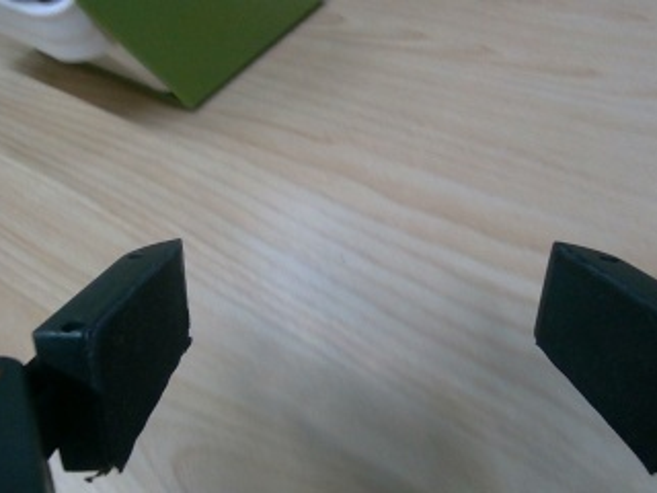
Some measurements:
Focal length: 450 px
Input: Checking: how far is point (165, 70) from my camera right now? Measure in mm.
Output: ~183 millimeters
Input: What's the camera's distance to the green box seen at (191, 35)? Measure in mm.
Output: ~187 millimeters
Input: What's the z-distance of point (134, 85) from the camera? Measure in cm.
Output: ~23.0 centimeters
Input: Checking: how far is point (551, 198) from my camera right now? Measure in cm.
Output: ~16.6 centimeters
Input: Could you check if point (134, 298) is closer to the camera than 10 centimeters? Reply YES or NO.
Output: YES
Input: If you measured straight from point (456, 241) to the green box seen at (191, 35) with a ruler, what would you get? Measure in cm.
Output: ~13.8 centimeters
